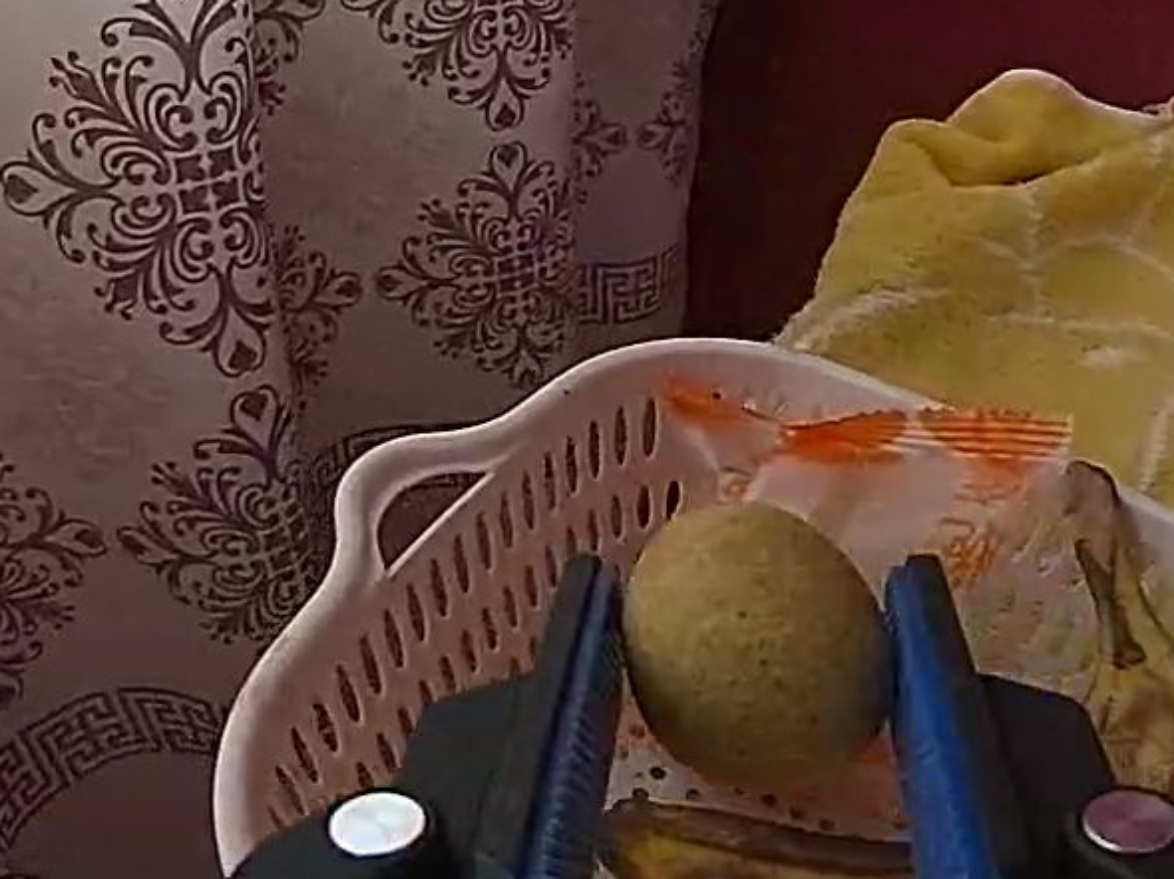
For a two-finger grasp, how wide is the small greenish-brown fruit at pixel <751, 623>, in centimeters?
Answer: ~2.4 cm
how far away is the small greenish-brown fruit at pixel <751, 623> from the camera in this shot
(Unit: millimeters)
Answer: ~107 mm
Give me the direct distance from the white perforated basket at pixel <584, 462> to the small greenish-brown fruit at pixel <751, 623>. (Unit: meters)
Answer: ~0.132 m
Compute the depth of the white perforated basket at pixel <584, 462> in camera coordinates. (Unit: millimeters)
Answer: ~235 mm
